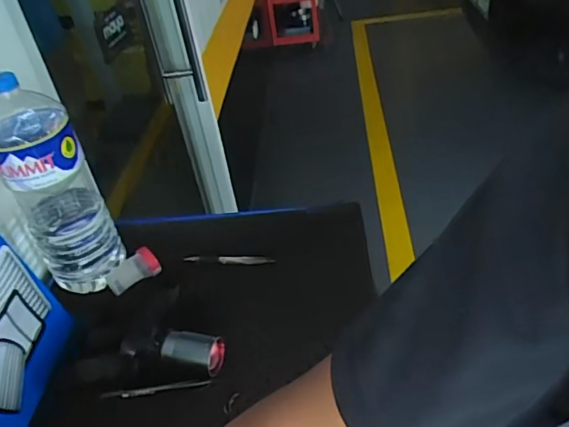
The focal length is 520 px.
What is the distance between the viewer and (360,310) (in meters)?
0.685

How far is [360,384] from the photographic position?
260 mm

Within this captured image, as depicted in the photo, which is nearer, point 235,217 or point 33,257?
point 33,257

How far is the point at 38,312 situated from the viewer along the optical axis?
0.632 meters

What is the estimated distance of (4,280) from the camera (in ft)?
1.890

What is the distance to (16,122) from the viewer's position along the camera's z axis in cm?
60.5

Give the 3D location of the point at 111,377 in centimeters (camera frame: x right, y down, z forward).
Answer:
(-19.6, 18.6, 59.3)

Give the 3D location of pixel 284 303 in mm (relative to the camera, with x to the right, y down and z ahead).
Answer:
(0, 121, 706)

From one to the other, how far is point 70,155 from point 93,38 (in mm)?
1883

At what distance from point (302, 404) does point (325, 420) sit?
0.59 inches

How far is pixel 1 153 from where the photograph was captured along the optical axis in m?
0.602

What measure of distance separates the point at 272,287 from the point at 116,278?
22.2 centimetres

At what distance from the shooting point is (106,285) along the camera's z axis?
0.742 m

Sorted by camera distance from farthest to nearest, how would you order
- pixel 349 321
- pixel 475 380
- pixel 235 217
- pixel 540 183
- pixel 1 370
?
pixel 235 217
pixel 349 321
pixel 1 370
pixel 475 380
pixel 540 183

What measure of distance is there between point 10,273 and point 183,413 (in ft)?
0.816

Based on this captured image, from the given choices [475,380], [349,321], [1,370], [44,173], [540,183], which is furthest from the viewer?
[349,321]

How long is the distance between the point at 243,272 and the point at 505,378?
1.735 feet

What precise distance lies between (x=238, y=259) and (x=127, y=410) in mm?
252

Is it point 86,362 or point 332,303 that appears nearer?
point 86,362

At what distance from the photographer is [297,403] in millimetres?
296

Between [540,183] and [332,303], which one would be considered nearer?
[540,183]

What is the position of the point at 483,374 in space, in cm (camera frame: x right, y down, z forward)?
(8.9, 7.2, 23.4)

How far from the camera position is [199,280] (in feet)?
2.418
